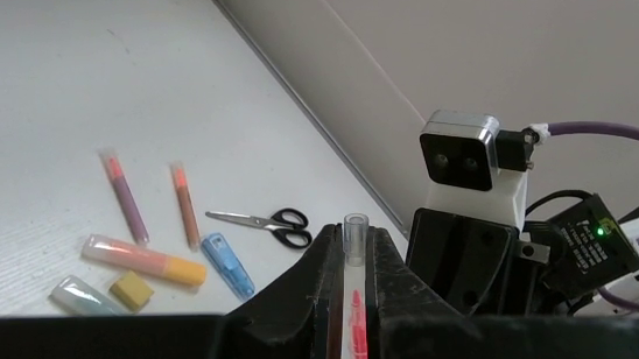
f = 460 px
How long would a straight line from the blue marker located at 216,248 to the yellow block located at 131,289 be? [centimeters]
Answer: The segment joining the blue marker located at 216,248 and the yellow block located at 131,289 has a length of 10.8 centimetres.
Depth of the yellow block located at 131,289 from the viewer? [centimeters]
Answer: The yellow block located at 131,289 sits 42.7 centimetres from the camera.
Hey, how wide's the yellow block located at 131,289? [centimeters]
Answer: The estimated width of the yellow block located at 131,289 is 3.2 centimetres.
